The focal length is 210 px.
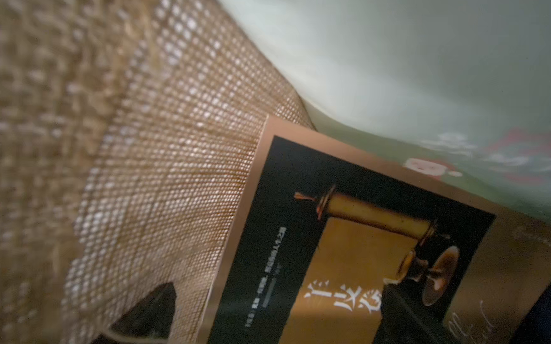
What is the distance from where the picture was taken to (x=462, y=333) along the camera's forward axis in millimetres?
131

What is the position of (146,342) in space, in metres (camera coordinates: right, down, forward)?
(-0.045, 0.056, 0.074)

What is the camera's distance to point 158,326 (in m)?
0.079

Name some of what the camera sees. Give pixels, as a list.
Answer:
- tan-and-black book [343,247]

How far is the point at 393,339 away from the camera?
3.41 inches

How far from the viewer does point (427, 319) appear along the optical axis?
0.072 metres

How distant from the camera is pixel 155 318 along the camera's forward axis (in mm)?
77

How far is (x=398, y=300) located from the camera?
0.083 m

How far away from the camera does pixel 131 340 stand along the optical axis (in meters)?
0.065

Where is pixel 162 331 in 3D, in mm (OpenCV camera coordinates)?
(-44, 58, 83)

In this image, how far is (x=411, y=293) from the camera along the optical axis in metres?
0.118
